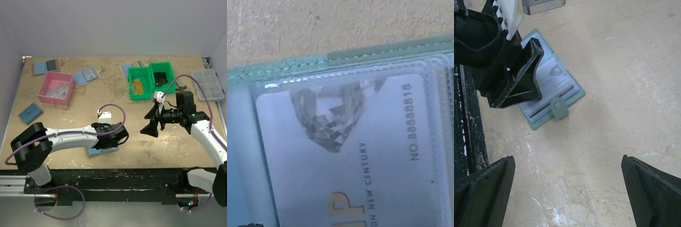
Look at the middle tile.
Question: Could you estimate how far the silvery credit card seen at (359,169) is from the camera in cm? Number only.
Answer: 15.1

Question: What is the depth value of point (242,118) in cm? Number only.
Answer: 15.2

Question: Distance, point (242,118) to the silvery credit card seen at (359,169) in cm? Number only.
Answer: 4.2

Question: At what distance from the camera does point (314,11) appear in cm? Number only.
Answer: 15.9

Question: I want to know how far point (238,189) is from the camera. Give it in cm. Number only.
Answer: 15.5

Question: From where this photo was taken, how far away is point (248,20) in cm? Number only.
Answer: 16.1

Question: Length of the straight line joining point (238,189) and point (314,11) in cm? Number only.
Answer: 6.5

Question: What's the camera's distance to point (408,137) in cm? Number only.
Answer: 14.7

